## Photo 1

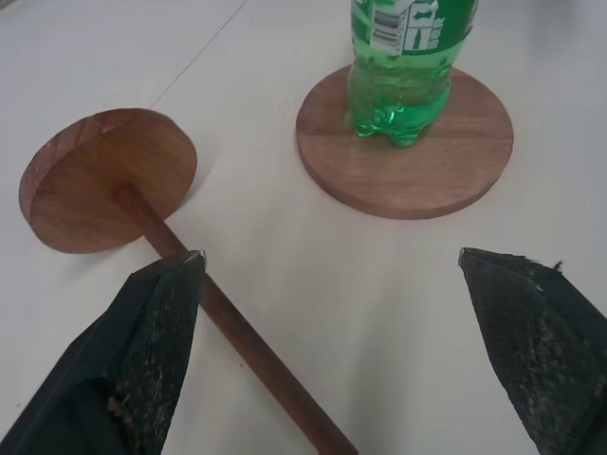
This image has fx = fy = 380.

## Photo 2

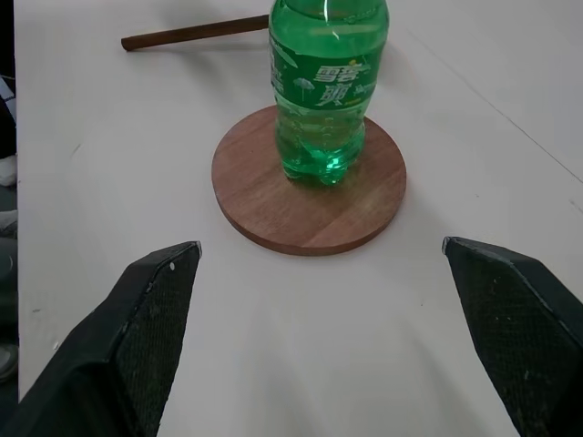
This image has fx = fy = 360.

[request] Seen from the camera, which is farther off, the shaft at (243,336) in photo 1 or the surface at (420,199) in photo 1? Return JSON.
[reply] {"answer": "surface at (420,199) in photo 1"}
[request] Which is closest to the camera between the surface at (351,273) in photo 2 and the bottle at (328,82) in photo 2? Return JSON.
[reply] {"answer": "bottle at (328,82) in photo 2"}
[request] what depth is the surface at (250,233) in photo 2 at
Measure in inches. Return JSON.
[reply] {"answer_in": 9.3}
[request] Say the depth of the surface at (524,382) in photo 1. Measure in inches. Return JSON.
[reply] {"answer_in": 2.9}
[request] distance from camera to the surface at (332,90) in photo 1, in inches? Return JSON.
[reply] {"answer_in": 10.6}
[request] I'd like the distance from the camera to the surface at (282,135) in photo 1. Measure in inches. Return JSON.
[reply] {"answer_in": 10.4}
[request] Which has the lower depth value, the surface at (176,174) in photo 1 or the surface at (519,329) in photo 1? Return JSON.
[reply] {"answer": "surface at (519,329) in photo 1"}
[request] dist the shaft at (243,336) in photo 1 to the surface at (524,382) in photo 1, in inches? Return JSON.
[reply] {"answer_in": 4.4}
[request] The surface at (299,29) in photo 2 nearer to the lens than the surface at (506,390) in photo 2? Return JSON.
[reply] {"answer": false}
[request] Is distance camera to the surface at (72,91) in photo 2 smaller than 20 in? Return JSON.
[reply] {"answer": true}
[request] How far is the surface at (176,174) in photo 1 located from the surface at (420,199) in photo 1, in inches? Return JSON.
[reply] {"answer_in": 5.6}
